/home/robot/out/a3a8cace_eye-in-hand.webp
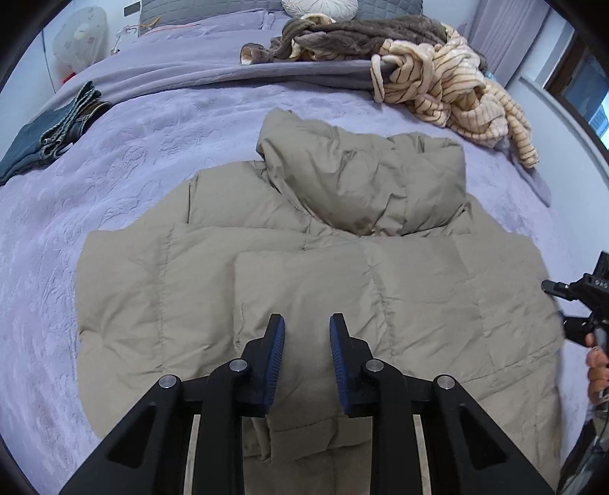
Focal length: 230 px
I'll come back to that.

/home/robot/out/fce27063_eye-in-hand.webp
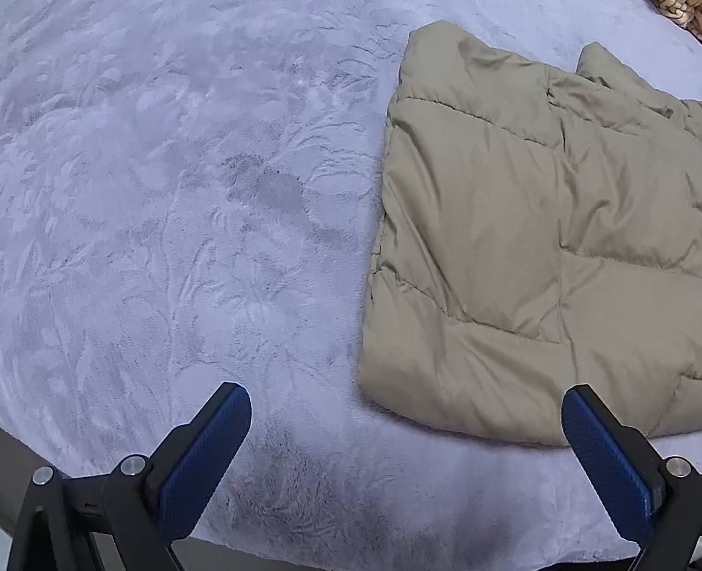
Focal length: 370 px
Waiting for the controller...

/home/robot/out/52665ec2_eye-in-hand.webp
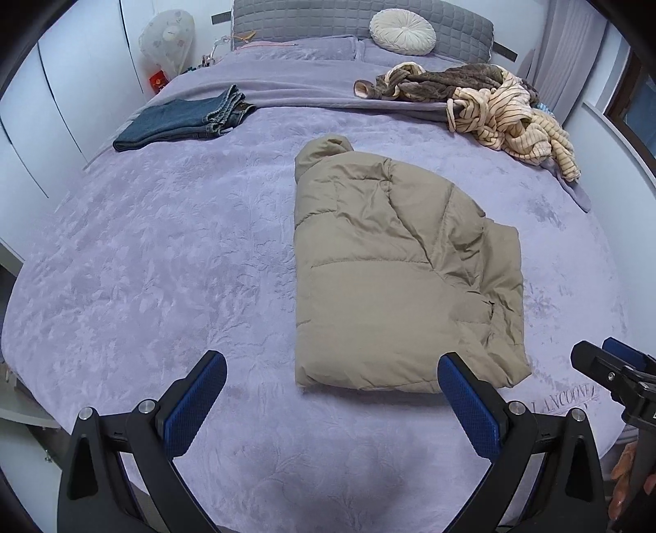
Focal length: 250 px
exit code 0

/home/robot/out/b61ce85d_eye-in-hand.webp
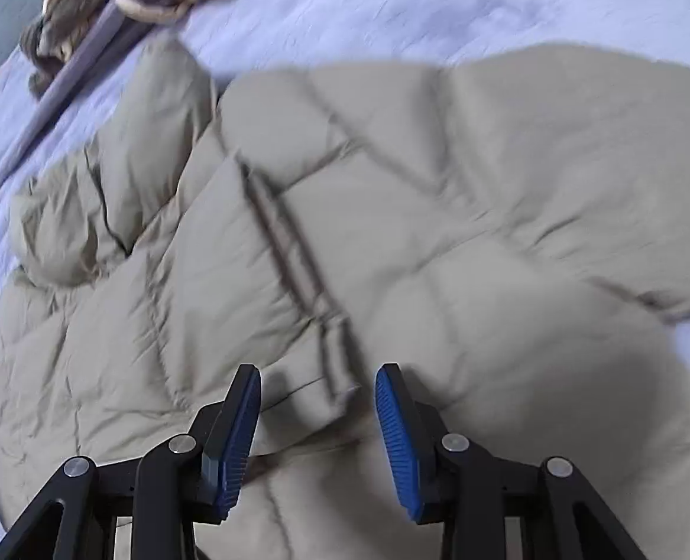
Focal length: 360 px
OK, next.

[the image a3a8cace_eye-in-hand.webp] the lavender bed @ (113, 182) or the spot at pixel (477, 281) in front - The spot at pixel (477, 281).
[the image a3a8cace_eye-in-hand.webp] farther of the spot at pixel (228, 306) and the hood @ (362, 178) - The hood @ (362, 178).
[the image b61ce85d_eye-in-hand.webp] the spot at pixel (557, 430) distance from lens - 11.7cm.
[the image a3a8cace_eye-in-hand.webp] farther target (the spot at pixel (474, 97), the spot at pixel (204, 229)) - The spot at pixel (474, 97).
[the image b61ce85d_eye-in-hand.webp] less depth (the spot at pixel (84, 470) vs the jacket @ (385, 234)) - The spot at pixel (84, 470).
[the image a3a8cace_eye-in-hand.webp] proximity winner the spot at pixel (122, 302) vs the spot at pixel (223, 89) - The spot at pixel (122, 302).
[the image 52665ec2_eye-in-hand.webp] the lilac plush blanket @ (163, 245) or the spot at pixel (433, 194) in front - The spot at pixel (433, 194).
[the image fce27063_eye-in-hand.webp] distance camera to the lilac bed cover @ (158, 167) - 23.7cm.
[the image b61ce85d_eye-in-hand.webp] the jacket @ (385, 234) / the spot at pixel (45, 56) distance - 56.6cm.
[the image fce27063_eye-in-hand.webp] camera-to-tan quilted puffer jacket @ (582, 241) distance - 19.5cm.
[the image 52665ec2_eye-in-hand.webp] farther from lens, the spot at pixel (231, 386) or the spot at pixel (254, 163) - The spot at pixel (254, 163).
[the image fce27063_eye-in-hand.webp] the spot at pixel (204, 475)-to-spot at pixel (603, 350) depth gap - 8.4cm.
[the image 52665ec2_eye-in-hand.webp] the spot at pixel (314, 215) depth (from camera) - 33.3cm.
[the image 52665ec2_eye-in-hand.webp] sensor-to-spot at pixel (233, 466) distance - 22.3cm.
